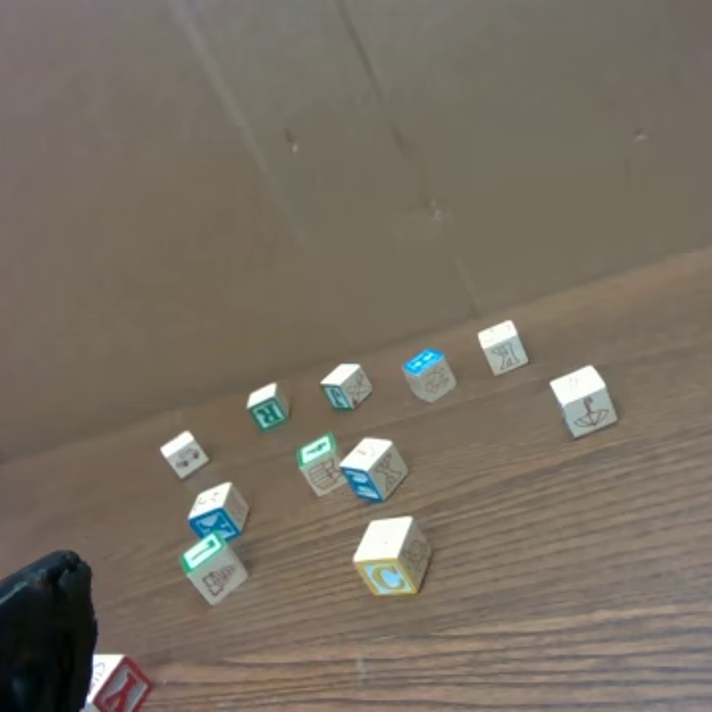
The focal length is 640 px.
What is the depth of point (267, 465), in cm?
56.7
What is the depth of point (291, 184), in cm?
62.8
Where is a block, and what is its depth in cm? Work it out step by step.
Pixel: (392, 552)
Endpoints: (355, 555), (430, 555)
Span in the image = 430 - 355 = 75 px
Actual span ≈ 4.4 cm
Depth = focal length × actual span / span in the image = 640 × 4.4 / 75 = 37.5 cm
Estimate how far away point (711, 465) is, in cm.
34.7
